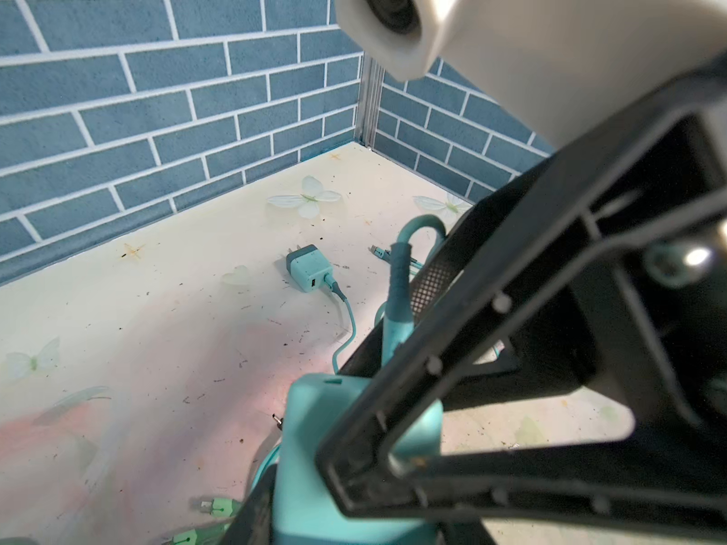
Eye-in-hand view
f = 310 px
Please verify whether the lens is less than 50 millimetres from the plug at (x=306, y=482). No
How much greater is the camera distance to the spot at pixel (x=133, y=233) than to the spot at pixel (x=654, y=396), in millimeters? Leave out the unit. 339
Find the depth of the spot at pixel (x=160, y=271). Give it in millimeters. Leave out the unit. 356
